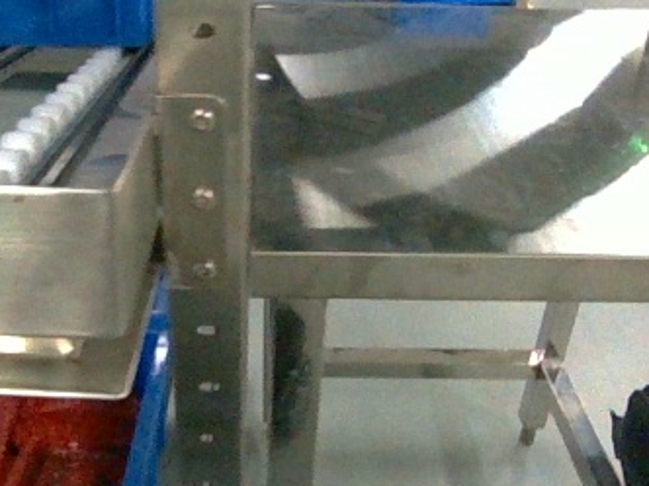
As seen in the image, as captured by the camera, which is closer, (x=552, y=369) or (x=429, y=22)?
(x=429, y=22)

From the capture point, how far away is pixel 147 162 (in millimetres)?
395

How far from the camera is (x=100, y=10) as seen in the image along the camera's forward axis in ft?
2.407

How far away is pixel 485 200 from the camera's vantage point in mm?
607

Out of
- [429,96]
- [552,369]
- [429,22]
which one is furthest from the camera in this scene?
[552,369]

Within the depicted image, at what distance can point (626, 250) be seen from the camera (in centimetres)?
55.5

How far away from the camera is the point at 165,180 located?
437mm

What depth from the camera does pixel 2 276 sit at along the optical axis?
0.310m

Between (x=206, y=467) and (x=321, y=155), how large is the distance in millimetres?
267

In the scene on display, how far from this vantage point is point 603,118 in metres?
0.768

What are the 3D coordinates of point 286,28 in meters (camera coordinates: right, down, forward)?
(-0.049, -0.266, 0.971)

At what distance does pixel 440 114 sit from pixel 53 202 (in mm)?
511

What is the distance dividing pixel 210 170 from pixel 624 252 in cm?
29.0

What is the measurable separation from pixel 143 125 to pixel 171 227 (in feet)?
0.265

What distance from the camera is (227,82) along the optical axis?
412mm

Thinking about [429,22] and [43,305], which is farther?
[429,22]

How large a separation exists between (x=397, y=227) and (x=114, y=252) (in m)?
0.282

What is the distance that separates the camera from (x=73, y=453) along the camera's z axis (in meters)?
0.882

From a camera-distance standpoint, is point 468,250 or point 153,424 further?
point 153,424

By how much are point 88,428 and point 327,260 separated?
50.7 cm

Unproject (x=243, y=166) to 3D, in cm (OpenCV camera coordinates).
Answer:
(-4.6, -4.3, 44.1)

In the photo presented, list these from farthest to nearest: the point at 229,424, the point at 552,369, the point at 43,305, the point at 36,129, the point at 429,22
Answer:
1. the point at 552,369
2. the point at 429,22
3. the point at 229,424
4. the point at 36,129
5. the point at 43,305

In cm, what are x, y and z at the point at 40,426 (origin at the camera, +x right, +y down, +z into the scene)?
(-33.1, 21.5, 88.5)
